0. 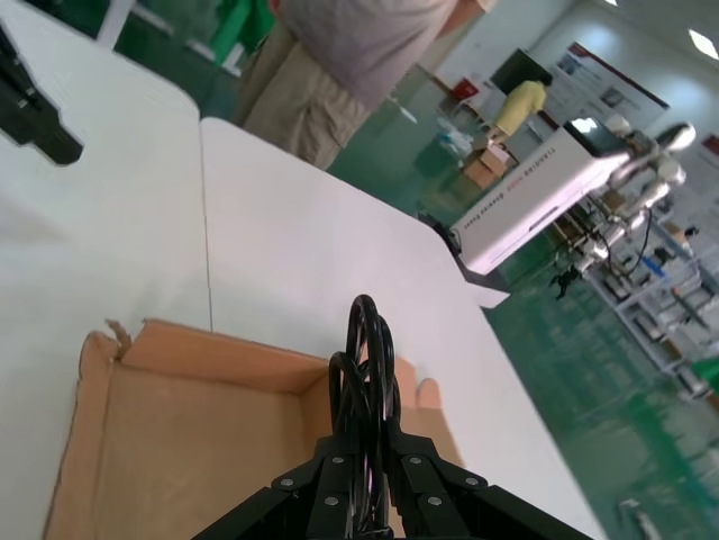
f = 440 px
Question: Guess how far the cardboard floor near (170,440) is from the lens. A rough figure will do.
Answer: The cardboard floor near (170,440) is at a depth of 1 foot.

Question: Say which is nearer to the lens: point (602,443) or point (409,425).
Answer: Checking point (602,443) against point (409,425), the one with less depth is point (409,425).

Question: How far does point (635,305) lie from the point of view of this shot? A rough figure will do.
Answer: Along the camera's viewing axis, point (635,305) is 14 feet out.

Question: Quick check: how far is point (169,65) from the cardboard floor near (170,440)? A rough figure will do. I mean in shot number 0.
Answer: The real-world distance between point (169,65) and the cardboard floor near (170,440) is approximately 8 feet.

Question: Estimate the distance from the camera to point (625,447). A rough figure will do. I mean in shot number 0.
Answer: The distance from the camera to point (625,447) is 9 feet.

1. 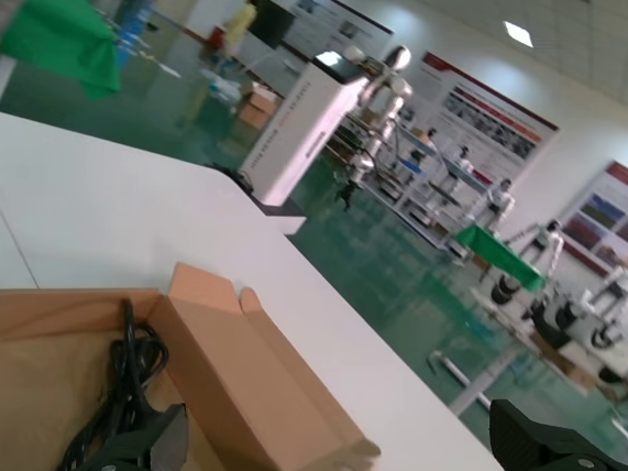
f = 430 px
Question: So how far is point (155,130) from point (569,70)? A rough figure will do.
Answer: The distance of point (155,130) from point (569,70) is about 14 feet.

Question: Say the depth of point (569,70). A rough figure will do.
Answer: The distance from the camera to point (569,70) comes out to 14 feet.

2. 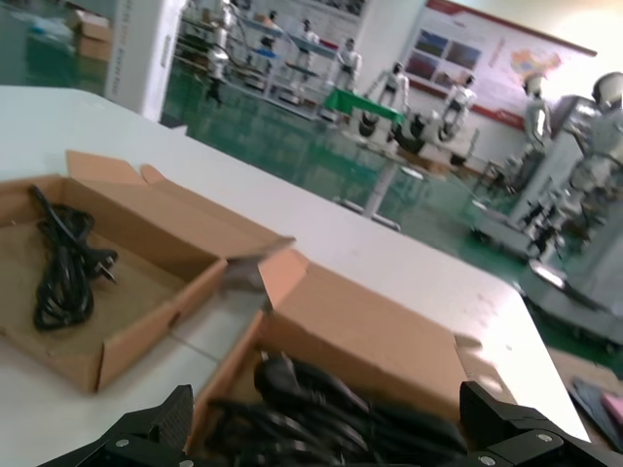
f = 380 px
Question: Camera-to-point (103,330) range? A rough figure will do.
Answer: Point (103,330) appears at a camera distance of 1 foot.

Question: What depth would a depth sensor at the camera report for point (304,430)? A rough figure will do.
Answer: Along the camera's viewing axis, point (304,430) is 1 foot out.

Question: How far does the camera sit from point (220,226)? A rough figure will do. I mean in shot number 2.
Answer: In camera coordinates, point (220,226) has a depth of 2 feet.

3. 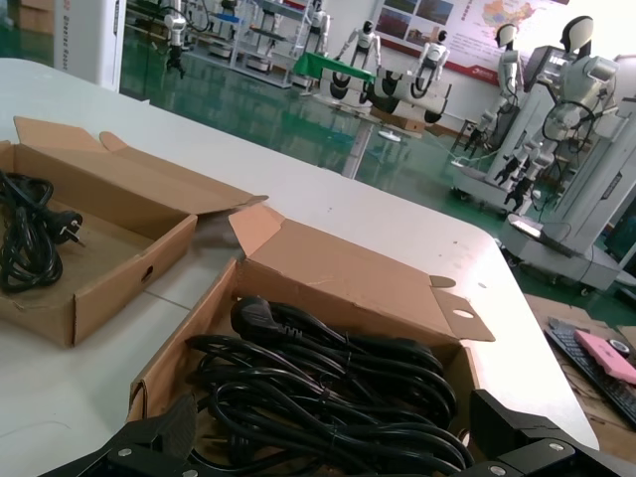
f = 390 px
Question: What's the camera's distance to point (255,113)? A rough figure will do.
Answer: Measured from the camera, point (255,113) is 12 feet away.

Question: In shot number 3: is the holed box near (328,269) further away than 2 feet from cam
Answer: no

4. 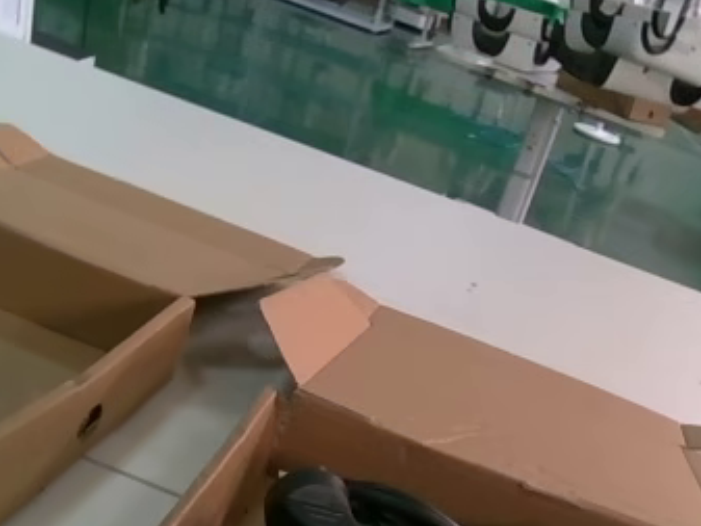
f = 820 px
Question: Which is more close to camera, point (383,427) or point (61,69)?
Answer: Between point (383,427) and point (61,69), the lens is nearest to point (383,427).

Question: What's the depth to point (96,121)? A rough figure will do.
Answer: From where the picture was taken, point (96,121) is about 3 feet away.

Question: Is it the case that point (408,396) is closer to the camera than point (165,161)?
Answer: yes

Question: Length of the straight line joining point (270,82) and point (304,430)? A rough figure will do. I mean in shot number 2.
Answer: The estimated distance from point (304,430) to point (270,82) is 16 feet.

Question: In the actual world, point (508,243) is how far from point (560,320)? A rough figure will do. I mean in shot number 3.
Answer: The distance of point (508,243) from point (560,320) is about 3 feet.

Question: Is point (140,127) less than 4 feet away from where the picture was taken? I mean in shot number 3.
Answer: yes

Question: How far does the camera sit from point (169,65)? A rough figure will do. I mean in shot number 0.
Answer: Relative to the camera, point (169,65) sits at a depth of 8 feet.

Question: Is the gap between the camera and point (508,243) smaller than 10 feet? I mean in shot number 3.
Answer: yes

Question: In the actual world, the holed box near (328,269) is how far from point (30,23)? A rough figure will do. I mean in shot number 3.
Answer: The distance separating the holed box near (328,269) and point (30,23) is roughly 15 feet.

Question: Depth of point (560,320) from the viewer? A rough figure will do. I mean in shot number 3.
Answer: The distance from the camera to point (560,320) is 4 feet.

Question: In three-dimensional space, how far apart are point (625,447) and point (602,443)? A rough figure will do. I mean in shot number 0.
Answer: As the crow flies, point (625,447) to point (602,443) is 1 foot.

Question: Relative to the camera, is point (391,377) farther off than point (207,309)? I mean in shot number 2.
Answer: no

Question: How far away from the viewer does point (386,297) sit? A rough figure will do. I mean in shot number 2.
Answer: Along the camera's viewing axis, point (386,297) is 2 feet out.

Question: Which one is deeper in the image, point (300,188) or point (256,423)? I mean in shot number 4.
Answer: From the camera's viewpoint, the farther of point (256,423) and point (300,188) is point (300,188).

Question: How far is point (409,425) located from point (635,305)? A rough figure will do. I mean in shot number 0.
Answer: In the real scene, point (409,425) and point (635,305) are separated by 15 feet, point to point.

